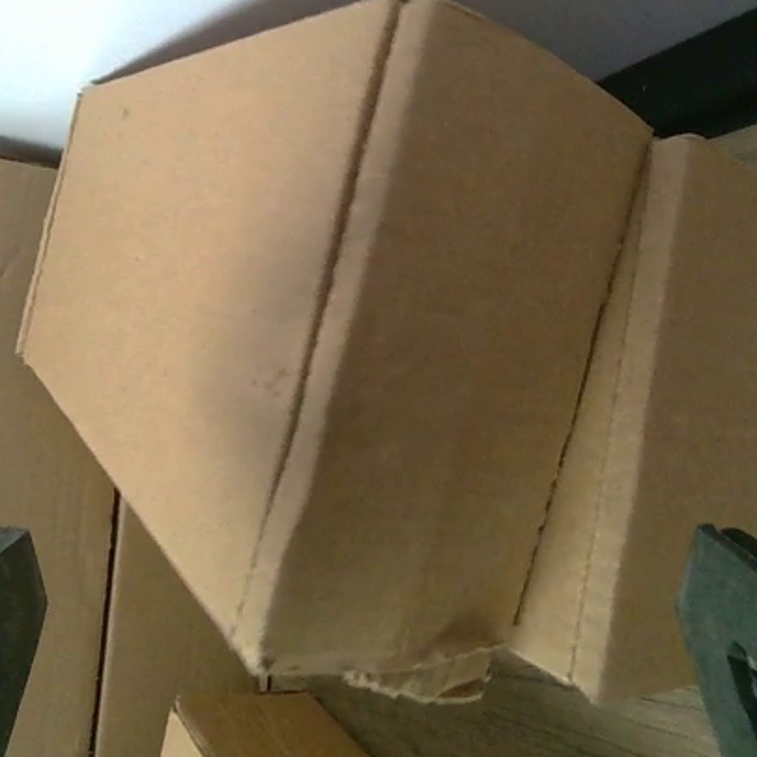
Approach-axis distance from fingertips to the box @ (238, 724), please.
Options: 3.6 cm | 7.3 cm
7.3 cm
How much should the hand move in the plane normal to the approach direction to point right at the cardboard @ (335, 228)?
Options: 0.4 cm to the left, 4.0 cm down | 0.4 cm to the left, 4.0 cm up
0.4 cm to the left, 4.0 cm up
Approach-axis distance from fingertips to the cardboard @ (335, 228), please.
2.2 cm.
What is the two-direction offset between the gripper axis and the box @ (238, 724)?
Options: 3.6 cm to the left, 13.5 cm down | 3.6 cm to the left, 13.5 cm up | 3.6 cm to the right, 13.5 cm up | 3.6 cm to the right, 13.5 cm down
3.6 cm to the left, 13.5 cm down
